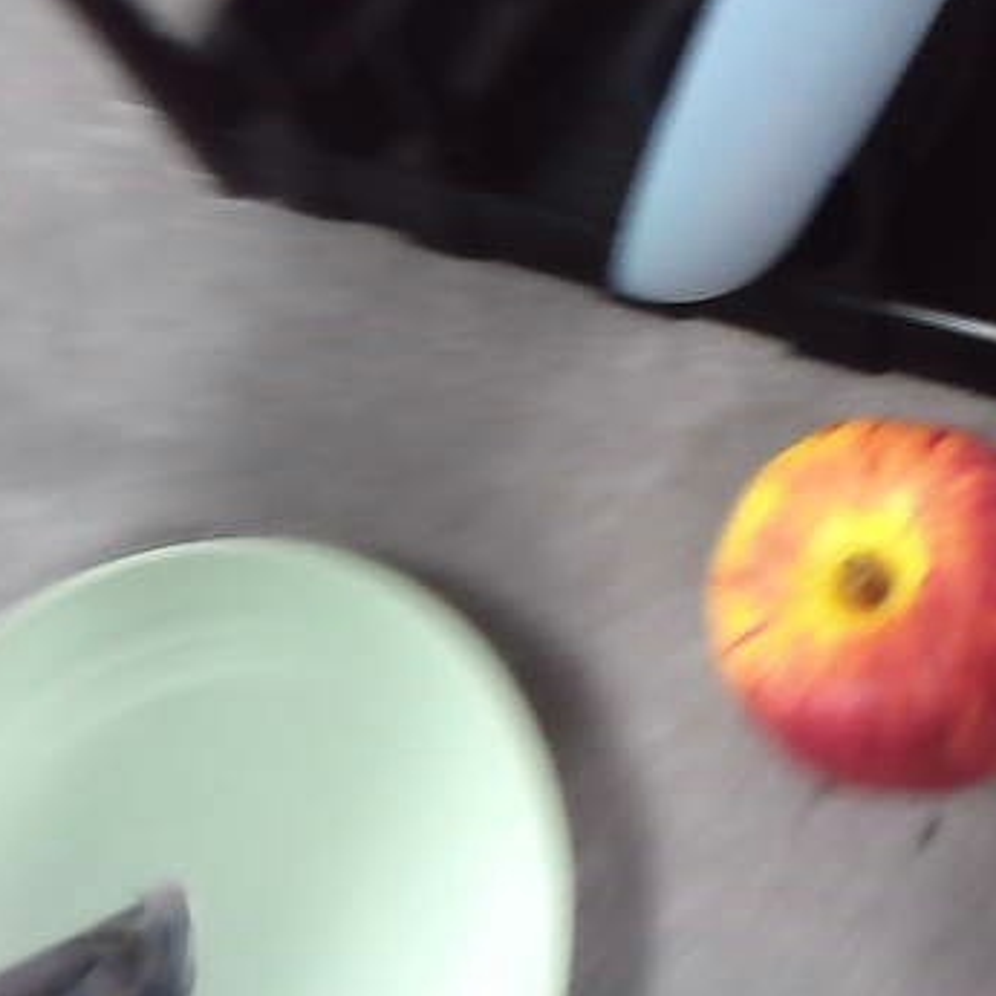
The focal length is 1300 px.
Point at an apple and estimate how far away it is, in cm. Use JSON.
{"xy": [896, 593], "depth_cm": 23.2}
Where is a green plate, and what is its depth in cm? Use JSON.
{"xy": [261, 723], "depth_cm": 33.1}
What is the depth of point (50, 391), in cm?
39.3
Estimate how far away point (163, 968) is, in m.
0.120
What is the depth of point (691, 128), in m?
0.208
